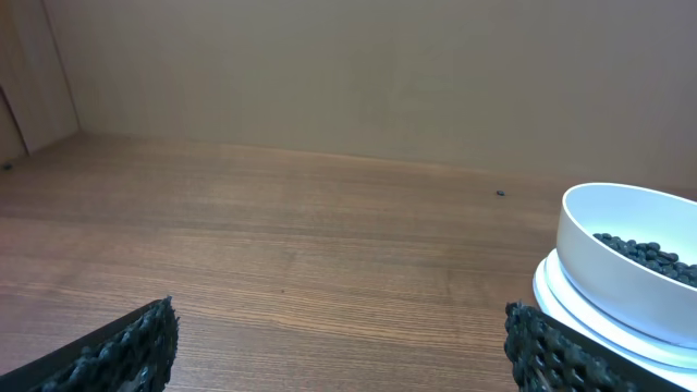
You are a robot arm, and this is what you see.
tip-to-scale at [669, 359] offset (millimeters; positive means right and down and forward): [236, 149, 108]
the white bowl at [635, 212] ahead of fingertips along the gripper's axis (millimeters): 239
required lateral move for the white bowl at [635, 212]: right
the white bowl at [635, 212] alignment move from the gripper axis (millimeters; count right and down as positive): [289, 97]
